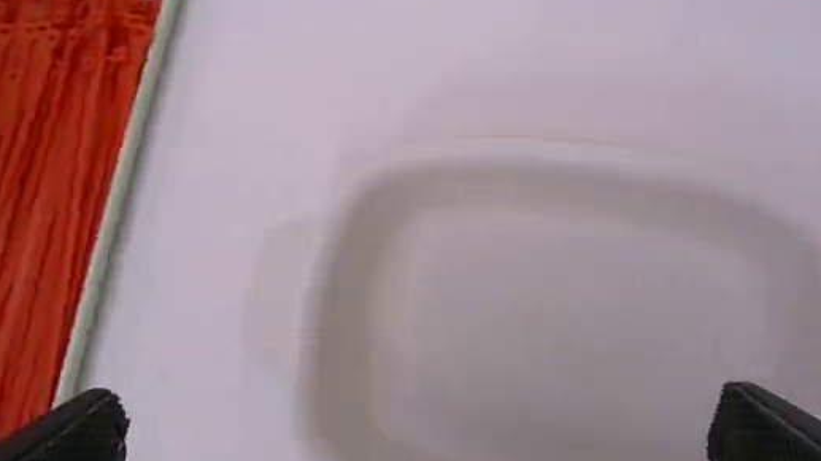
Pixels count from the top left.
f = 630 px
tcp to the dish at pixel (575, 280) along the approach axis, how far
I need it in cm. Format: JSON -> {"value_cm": 14.6}
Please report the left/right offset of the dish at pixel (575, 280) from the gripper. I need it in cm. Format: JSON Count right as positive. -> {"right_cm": 6.4}
